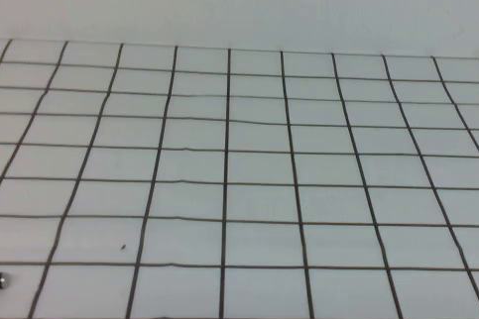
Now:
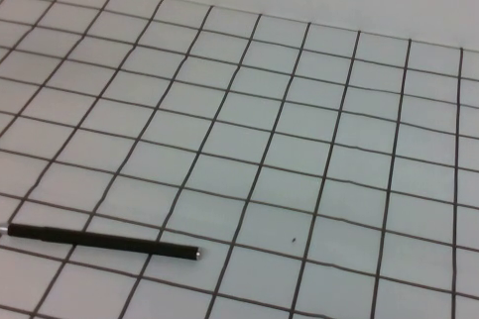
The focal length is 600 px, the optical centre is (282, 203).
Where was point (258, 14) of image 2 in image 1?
[64, 41]
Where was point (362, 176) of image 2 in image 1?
[195, 174]
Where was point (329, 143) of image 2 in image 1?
[156, 148]
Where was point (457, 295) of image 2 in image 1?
[310, 269]
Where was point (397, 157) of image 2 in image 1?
[230, 151]
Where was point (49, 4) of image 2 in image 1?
out of view
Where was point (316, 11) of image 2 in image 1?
[127, 31]
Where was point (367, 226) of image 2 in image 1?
[206, 219]
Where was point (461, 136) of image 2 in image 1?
[293, 125]
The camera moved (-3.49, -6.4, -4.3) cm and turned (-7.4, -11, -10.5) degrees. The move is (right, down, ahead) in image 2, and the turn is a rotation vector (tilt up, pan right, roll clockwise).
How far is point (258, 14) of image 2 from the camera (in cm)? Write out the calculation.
In image 1: (64, 41)
Lens distortion: small
With the camera's turn undone = (64, 41) rotated by (7.4, 11, 10.5) degrees = (219, -63)
Shift in y = -63 - 14 = -77 px
Pixels from centre = -63 - 203 = -266 px
Depth = (focal length * move down - pixels from centre * move ahead) / shift = (600 * (-6.4) - (-266) * (-4.3)) / (-77) = (-3840 - 1143.8) / (-77) = -4983.8 / (-77) = 64.7 cm
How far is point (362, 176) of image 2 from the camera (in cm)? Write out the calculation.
In image 1: (195, 174)
Lens distortion: small
With the camera's turn undone = (195, 174) rotated by (7.4, 11, 10.5) degrees = (324, 91)
Shift in y = 91 - 176 = -85 px
Pixels from centre = 91 - 203 = -112 px
Depth = (focal length * move down - pixels from centre * move ahead) / shift = (600 * (-6.4) - (-112) * (-4.3)) / (-85) = (-3840 - 481.6) / (-85) = -4321.6 / (-85) = 50.8 cm
